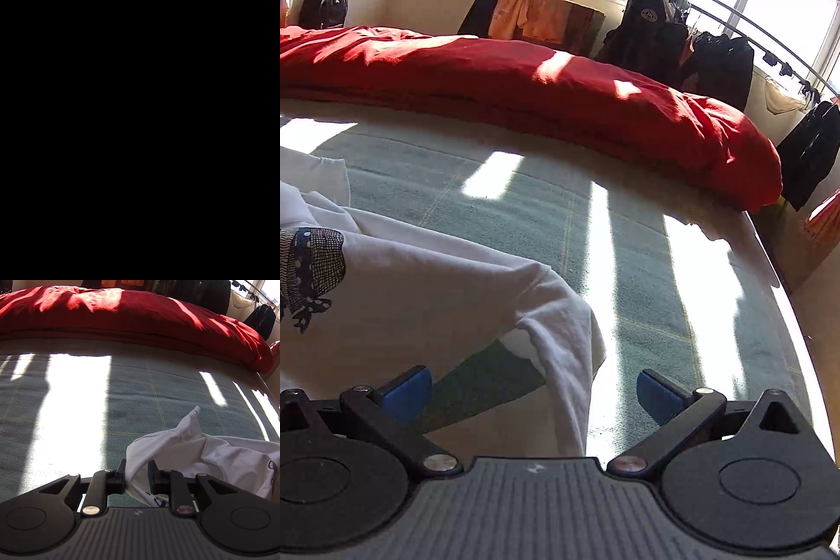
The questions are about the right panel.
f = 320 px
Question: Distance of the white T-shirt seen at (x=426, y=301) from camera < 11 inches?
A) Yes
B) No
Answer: A)

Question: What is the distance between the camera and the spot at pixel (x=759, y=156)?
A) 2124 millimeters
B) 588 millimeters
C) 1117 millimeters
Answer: B)

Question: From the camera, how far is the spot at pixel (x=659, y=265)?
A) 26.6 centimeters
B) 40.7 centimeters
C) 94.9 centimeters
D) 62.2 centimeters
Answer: B)

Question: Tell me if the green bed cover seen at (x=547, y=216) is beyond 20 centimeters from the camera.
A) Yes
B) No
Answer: A)

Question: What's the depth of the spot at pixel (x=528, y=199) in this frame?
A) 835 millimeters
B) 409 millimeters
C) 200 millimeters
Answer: B)

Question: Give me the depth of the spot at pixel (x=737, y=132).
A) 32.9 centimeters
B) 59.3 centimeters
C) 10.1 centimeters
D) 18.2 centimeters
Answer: B)

